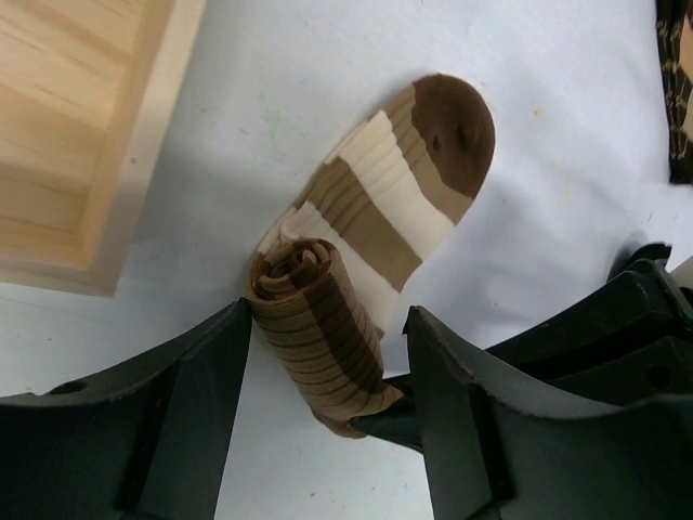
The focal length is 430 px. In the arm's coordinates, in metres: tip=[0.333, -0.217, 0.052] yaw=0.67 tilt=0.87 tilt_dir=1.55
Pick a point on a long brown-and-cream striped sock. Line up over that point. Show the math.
Long brown-and-cream striped sock: pixel (332, 265)
Going straight down, the gripper lands at: (316, 307)
Gap right in the image: about 0.008 m
Gap up in the image: about 0.014 m
Image right, in the arm's axes = (cos(yaw), sin(yaw)) = (cos(0.67), sin(0.67)) = (0.784, 0.621)
Image up, in the arm's axes = (-sin(yaw), cos(yaw)) = (-0.621, 0.784)
Move = gap right * image right + gap up * image up = 0.008 * (0.784, 0.621) + 0.014 * (-0.621, 0.784) = (-0.002, 0.016) m
Goal = tip + move = (0.333, -0.217) + (-0.002, 0.016) = (0.331, -0.201) m
Distance to move = sqrt((-0.002)^2 + 0.016^2) = 0.016 m
Lined up before the move (within 0.02 m)? 0.016 < 0.02, so yes
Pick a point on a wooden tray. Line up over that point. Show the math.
Wooden tray: pixel (92, 69)
Going straight down, the gripper lands at: (316, 307)
Gap right in the image: about -0.060 m
Gap up in the image: about 0.078 m
Image right, in the arm's axes = (cos(yaw), sin(yaw)) = (cos(0.67), sin(0.67)) = (0.784, 0.621)
Image up, in the arm's axes = (-sin(yaw), cos(yaw)) = (-0.621, 0.784)
Move = gap right * image right + gap up * image up = -0.060 * (0.784, 0.621) + 0.078 * (-0.621, 0.784) = (-0.095, 0.024) m
Goal = tip + move = (0.333, -0.217) + (-0.095, 0.024) = (0.238, -0.193) m
Distance to move = sqrt((-0.095)^2 + 0.024^2) = 0.098 m
Lined up before the move (within 0.02 m)? 0.098 >= 0.02, so no
